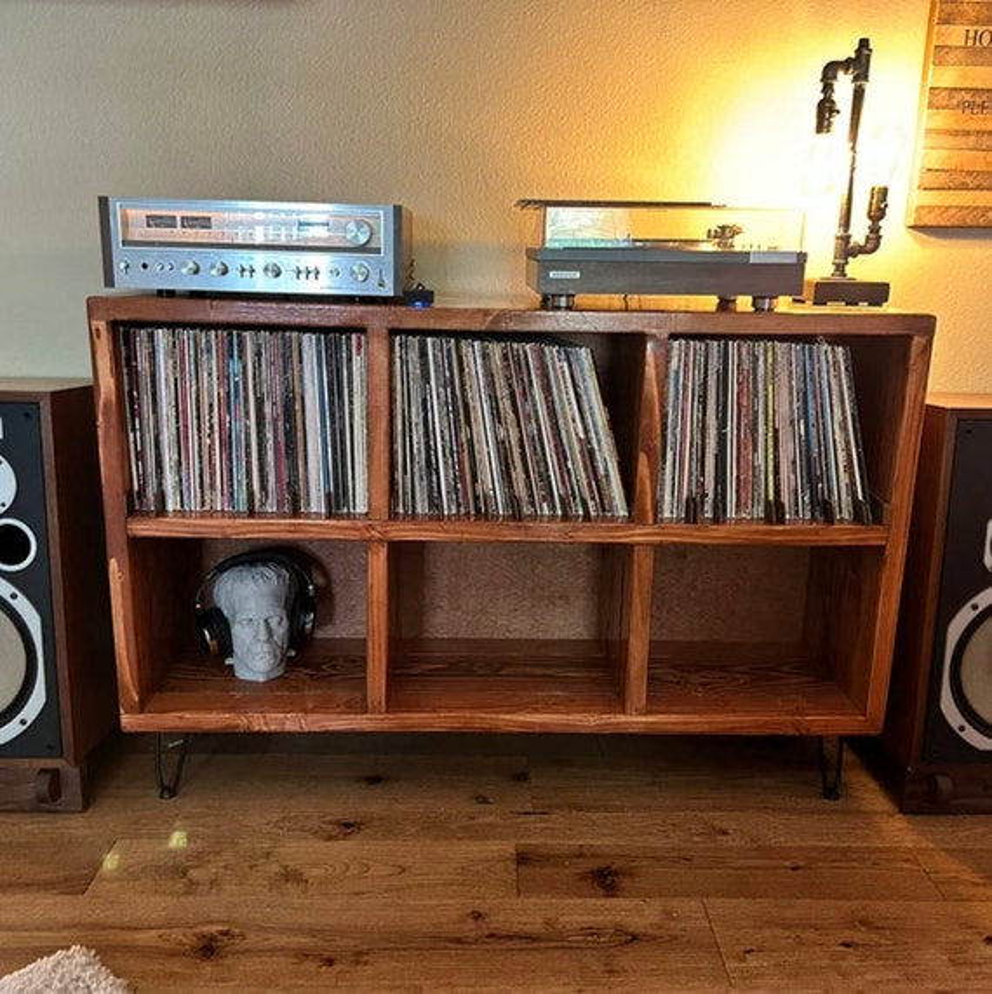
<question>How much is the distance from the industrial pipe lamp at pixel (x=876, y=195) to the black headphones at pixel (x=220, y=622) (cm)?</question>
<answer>about 123.2 cm</answer>
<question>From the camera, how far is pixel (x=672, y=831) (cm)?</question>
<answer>about 219.5 cm</answer>
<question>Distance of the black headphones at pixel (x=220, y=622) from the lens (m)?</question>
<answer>about 2.296 m</answer>
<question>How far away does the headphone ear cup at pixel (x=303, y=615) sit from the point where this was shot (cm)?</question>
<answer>about 237.0 cm</answer>
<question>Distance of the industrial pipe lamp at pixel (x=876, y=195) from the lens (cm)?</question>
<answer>about 221.1 cm</answer>
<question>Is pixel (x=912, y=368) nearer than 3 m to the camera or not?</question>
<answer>yes</answer>
